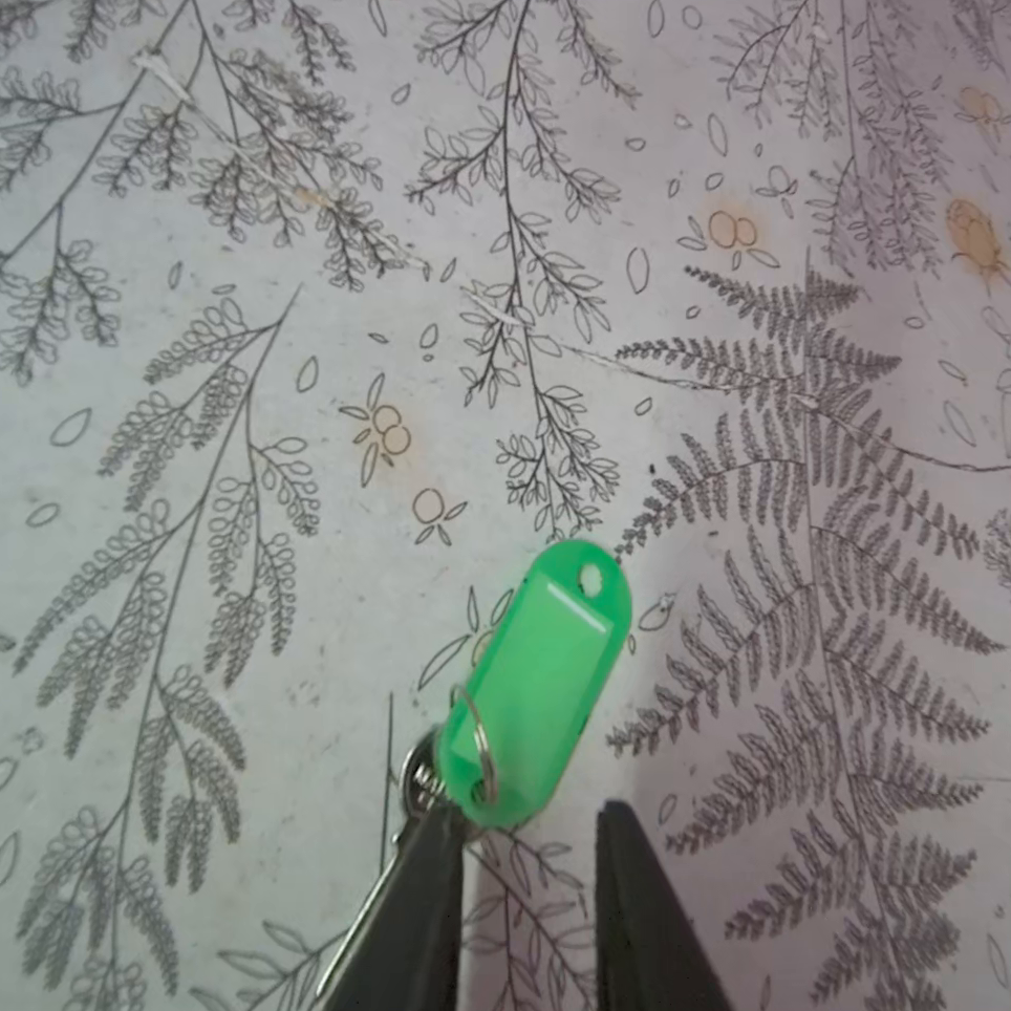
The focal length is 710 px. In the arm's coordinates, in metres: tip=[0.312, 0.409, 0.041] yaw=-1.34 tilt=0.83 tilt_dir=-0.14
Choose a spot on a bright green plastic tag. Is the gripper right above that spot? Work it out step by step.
Bright green plastic tag: pixel (535, 683)
Where the gripper would land: (470, 819)
Offset right in the picture ≈ 0.012 m
Offset up in the picture ≈ 0.019 m
Picture right, in the arm's axes = (cos(yaw), sin(yaw)) = (cos(-1.34), sin(-1.34)) = (0.229, -0.973)
Picture up, in the arm's axes = (-sin(yaw), cos(yaw)) = (0.973, 0.229)
Move = offset right × picture right + offset up × picture up = 0.012 × (0.229, -0.973) + 0.019 × (0.973, 0.229) = (0.021, -0.007) m
Goal = tip + move = (0.312, 0.409) + (0.021, -0.007) = (0.333, 0.402) m
Distance to move = √(0.021² + (-0.007)²) = 0.022 m
Lined up (within 0.02 m)? 0.022 ≥ 0.02, so no
